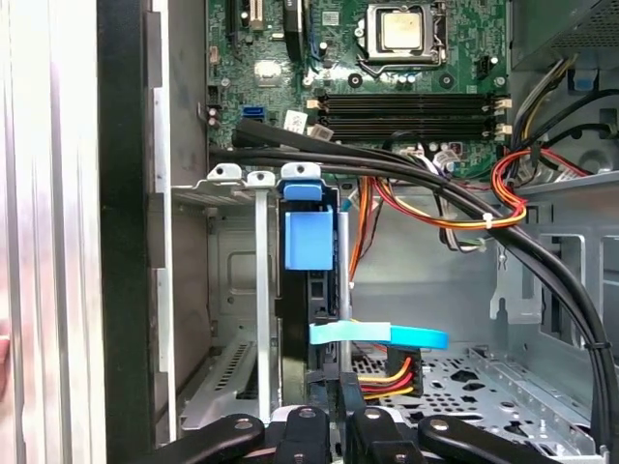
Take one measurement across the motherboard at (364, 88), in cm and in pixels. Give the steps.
True size ≈ 24.3 cm
Edges: (208, 88), (507, 88)
Apparent size = 507 − 208 = 299 px
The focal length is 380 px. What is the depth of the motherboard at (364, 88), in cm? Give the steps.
Depth = focal length × true size ÷ apparent size = 380 × 24.3 ÷ 299 = 30.9 cm
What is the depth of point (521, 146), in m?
0.297
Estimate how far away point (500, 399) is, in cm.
24.2
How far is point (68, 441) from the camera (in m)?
0.334
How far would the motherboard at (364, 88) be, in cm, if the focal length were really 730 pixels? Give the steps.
Depth = focal length × true size ÷ apparent size = 730 × 24.3 ÷ 299 = 59.3 cm
